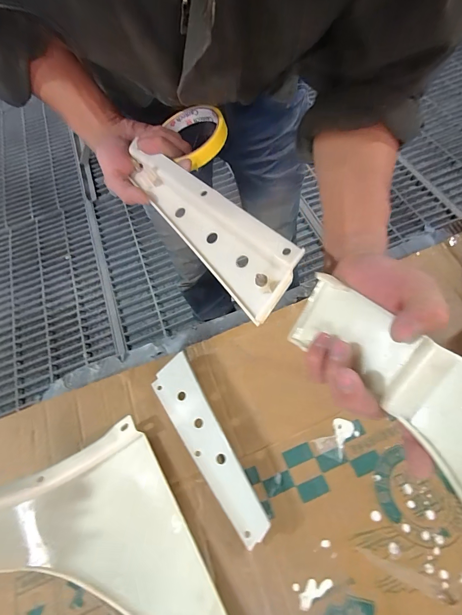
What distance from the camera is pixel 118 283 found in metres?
1.32

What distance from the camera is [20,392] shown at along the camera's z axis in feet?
3.73

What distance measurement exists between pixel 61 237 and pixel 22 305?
13.87 inches

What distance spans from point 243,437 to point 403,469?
20.9cm

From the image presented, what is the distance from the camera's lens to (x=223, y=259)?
0.993 feet

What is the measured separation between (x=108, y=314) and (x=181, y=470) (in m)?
0.95

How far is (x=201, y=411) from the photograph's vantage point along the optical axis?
1.356ft

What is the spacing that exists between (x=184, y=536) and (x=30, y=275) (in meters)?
1.34

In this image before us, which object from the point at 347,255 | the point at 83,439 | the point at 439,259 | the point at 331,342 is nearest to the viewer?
the point at 331,342

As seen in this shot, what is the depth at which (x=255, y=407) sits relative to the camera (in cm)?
45.8

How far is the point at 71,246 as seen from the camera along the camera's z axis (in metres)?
1.42

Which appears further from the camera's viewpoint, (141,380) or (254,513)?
(141,380)

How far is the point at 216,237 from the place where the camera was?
12.16 inches

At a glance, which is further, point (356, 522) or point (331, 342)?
point (356, 522)

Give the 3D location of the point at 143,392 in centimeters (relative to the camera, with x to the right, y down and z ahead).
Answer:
(-13.0, 12.6, 46.7)

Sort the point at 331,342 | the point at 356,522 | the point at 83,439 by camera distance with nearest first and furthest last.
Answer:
the point at 331,342
the point at 356,522
the point at 83,439

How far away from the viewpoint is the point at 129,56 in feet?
0.89

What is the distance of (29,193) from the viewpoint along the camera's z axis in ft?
5.32

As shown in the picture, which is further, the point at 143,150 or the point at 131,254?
the point at 131,254

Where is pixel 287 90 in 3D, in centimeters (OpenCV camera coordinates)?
(7.8, -29.8, 43.3)

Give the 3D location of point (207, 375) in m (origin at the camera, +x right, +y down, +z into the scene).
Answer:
(-0.036, 0.103, 0.479)

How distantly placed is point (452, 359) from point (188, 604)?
38.4cm

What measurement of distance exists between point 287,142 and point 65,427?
0.58 m
